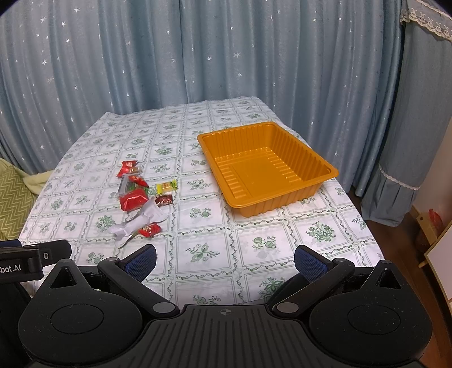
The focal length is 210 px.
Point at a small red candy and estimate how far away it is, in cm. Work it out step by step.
Position in the image: (149, 229)
Opposite edges: (141, 235), (160, 226)
Apparent size = √((160 − 141)² + (235 − 226)²) = 21 px
Real size ≈ 3.7 cm
Distance from the camera = focal length × real size ÷ apparent size = 210 × 3.7 ÷ 21 = 37.0 cm
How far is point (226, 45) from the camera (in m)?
0.80
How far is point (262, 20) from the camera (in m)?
0.74
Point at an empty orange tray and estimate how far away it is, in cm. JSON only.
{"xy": [282, 195], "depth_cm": 33.0}
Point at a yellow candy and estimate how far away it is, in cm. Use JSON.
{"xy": [167, 186], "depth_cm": 45.2}
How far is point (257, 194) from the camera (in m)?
0.43
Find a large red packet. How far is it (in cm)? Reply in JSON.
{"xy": [132, 199], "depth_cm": 40.2}
